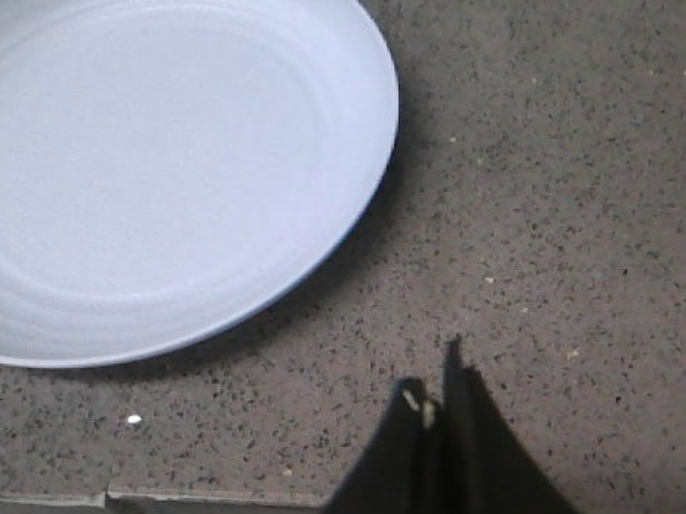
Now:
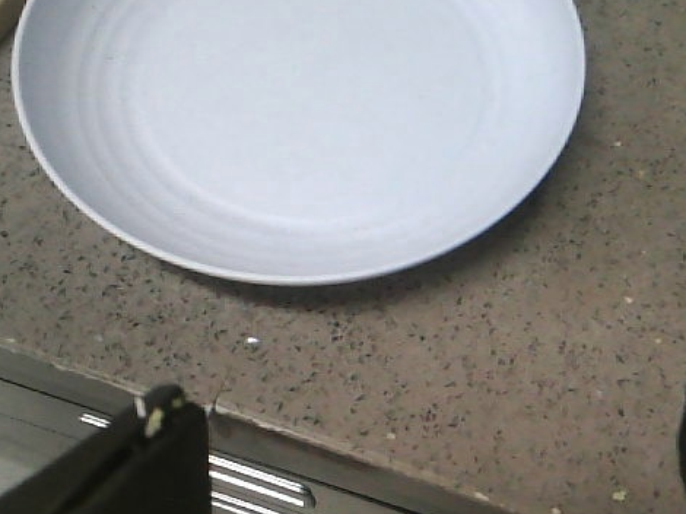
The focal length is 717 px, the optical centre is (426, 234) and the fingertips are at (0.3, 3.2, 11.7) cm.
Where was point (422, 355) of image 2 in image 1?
[305, 386]
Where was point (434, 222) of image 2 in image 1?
[290, 257]
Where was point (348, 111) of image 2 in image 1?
[189, 175]
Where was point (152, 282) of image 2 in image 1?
[22, 390]
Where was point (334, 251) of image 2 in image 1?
[197, 311]
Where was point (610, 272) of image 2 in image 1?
[469, 259]
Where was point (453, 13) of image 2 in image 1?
[272, 59]
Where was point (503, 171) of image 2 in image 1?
[345, 192]
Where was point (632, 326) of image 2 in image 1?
[498, 303]
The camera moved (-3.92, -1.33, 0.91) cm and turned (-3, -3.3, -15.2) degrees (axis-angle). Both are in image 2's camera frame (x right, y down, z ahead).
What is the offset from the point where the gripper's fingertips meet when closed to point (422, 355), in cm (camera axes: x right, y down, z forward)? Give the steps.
Match in image 1: (305, 386)
Lens distortion: small
With the camera's turn undone = (305, 386) rotated by (3, 3.3, 15.2) degrees = (318, 316)
Parallax in x = 318 - 422 = -104 px
Pixels from centre = 318 - 426 = -108 px
Depth = (focal length * move right - pixels from centre * move ahead) / parallax = (717 * (-3.92) - (-108) * 0.91) / (-104) = (-2810.64 - (-98.28)) / (-104) = -2712.36 / (-104) = 26.1 cm
Right of the camera = (x - centre x) * depth / focal length = (422 - 426) * 26.1 / 717 = -0.1 cm
Down from the camera = (y - centre y) * depth / focal length = (355 - 234) * 26.1 / 717 = 4.4 cm
From the fingertips = (right, down, depth) - fingertips = (-0.1, 4.4, 26.1) - (0.3, 3.2, 11.7) = (-0.4, 1.2, 14.4) cm
Between the fingers? no
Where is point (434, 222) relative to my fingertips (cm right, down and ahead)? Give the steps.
Match in image 1: (290, 257)
Lens distortion: small
With the camera's turn undone = (290, 257) rotated by (3, 3.3, 15.2) degrees = (335, 189)
Parallax in x = 335 - 434 = -99 px
Pixels from centre = 335 - 426 = -91 px
Depth = (focal length * move right - pixels from centre * move ahead) / parallax = (717 * (-3.92) - (-91) * 0.91) / (-99) = (-2810.64 - (-82.81)) / (-99) = -2727.83 / (-99) = 27.6 cm
Right of the camera = (x - centre x) * depth / focal length = (434 - 426) * 27.6 / 717 = 0.3 cm
Down from the camera = (y - centre y) * depth / focal length = (222 - 234) * 27.6 / 717 = -0.5 cm
From the fingertips = (right, down, depth) - fingertips = (0.3, -0.5, 27.6) - (0.3, 3.2, 11.7) = (0.0, -3.7, 15.9) cm
Between the fingers? no
